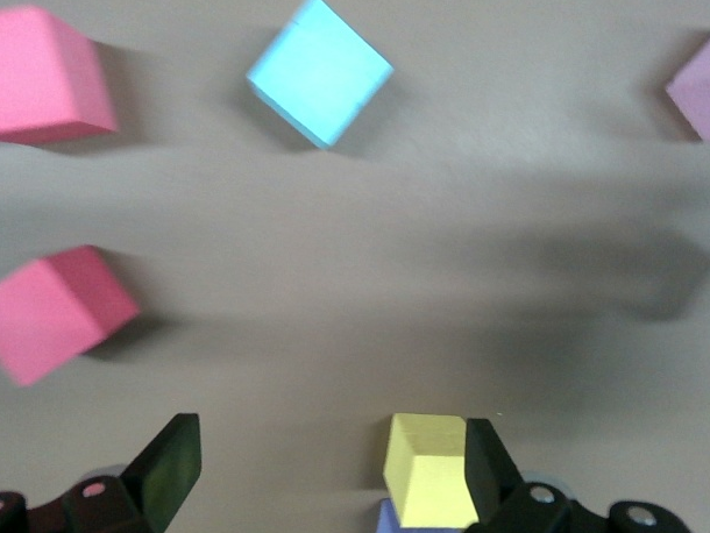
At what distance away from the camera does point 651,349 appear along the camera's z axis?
403mm

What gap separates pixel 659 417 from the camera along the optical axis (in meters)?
0.418

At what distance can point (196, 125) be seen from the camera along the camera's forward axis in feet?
1.044

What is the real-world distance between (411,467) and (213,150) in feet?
0.883

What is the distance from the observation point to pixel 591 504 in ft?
1.400

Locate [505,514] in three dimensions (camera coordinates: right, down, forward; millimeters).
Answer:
(32, 53, 95)

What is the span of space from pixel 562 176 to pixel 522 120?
0.188ft

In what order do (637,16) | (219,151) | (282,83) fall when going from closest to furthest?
(282,83)
(219,151)
(637,16)

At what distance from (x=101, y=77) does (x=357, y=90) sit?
174 mm

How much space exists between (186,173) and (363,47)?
0.496 ft

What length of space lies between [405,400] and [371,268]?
0.119 m

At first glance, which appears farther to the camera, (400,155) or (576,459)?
(576,459)

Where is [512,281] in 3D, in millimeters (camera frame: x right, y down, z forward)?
(131, 12, 372)

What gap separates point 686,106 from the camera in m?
0.356

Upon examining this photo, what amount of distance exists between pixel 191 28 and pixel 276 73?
0.092 meters

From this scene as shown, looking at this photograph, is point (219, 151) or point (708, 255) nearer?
point (219, 151)

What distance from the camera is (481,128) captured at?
0.345 meters

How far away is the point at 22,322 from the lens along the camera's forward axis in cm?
27.0

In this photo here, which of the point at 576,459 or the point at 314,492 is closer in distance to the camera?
the point at 314,492

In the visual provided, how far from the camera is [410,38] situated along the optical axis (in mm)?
326

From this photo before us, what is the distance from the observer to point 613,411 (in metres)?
0.410

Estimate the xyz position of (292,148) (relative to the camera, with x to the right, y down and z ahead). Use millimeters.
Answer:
(-45, -86, 330)

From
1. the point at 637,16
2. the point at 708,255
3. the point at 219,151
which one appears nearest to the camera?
the point at 219,151
